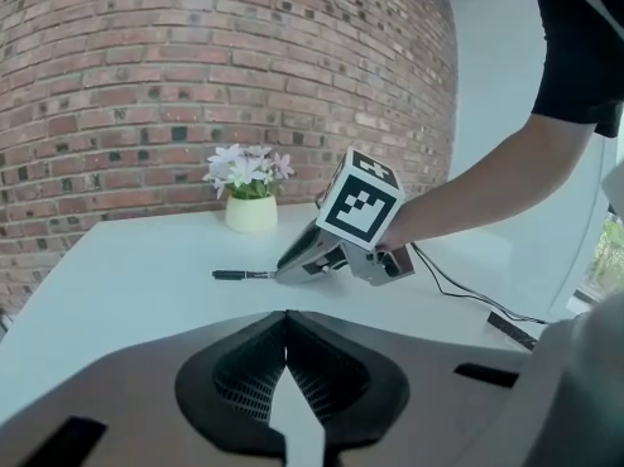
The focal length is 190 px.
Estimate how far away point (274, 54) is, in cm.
50.8
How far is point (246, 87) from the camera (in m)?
0.52
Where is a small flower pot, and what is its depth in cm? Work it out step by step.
Location: (245, 216)
Edge pixels: (225, 215), (277, 214)
Apparent span = sqrt((277 - 225)^2 + (215 - 214)^2) = 52 px
Physical span ≈ 12.4 cm
Distance from the camera = focal length * physical span / apparent span = 190 * 12.4 / 52 = 45.3 cm
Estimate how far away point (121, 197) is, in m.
0.46
